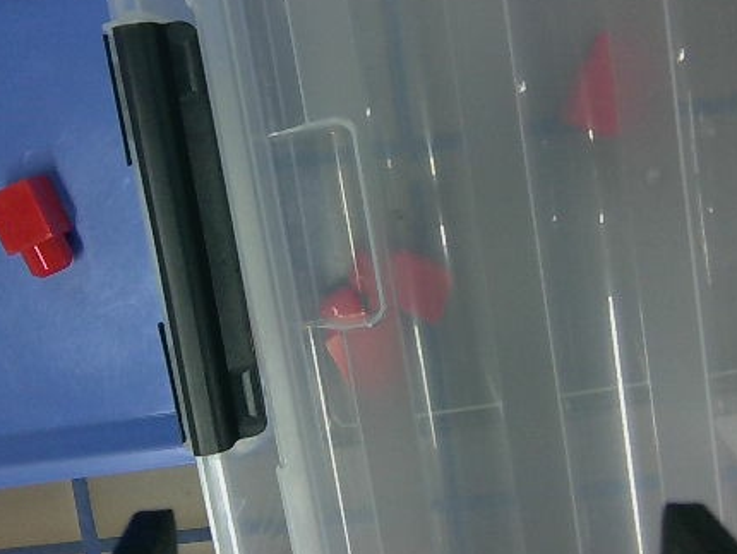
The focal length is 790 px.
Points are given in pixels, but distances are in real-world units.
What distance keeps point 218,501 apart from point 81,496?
8.84 inches

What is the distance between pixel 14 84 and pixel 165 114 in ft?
0.714

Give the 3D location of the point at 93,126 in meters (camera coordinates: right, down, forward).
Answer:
(-0.166, -0.091, 0.472)

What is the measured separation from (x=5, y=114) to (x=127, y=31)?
0.216m

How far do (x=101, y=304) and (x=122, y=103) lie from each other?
8.50 inches

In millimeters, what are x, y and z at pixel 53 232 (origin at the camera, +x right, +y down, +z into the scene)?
(-184, -26, 462)

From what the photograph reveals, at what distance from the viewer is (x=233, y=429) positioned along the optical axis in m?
0.332

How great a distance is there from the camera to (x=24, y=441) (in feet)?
1.655

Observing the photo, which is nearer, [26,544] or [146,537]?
[146,537]

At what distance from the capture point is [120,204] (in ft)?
1.579

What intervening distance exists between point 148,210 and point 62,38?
21.3 cm

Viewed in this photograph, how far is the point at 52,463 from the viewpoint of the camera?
1.612ft

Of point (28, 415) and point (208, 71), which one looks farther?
point (28, 415)

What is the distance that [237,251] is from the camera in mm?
324

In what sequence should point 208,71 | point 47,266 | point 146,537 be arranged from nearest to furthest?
1. point 146,537
2. point 208,71
3. point 47,266

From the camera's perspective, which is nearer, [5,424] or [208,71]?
[208,71]

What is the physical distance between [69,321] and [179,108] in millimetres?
239

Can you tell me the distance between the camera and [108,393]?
0.504m

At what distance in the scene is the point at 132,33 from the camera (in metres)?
0.296

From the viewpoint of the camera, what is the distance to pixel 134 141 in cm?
30.7

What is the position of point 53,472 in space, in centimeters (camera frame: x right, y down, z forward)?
(-19.4, 12.0, 49.2)

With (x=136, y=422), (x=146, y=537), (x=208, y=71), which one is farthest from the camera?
(x=136, y=422)

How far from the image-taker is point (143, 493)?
518mm
